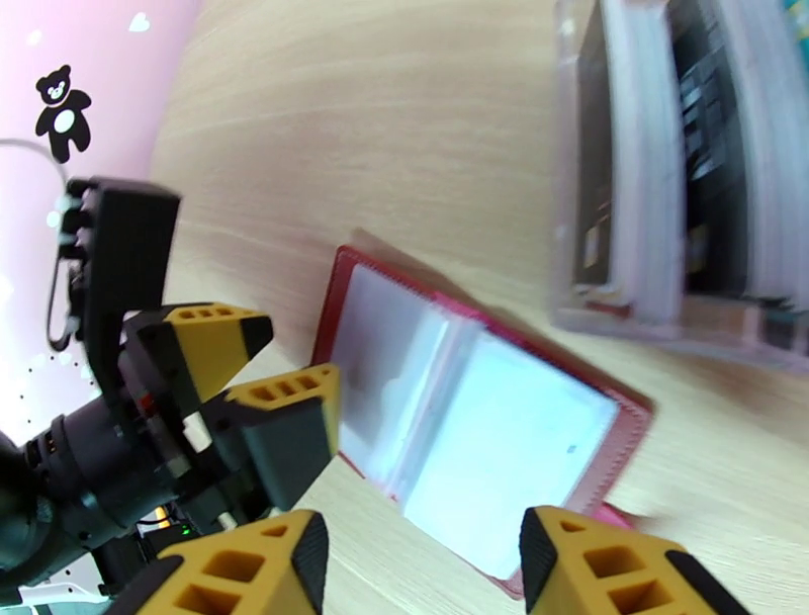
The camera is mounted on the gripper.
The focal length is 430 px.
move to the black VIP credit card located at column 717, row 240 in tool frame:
60 mm right / 67 mm up / 13 mm forward.
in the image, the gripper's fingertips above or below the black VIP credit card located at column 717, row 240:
Below.
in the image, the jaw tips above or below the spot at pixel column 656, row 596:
Above.
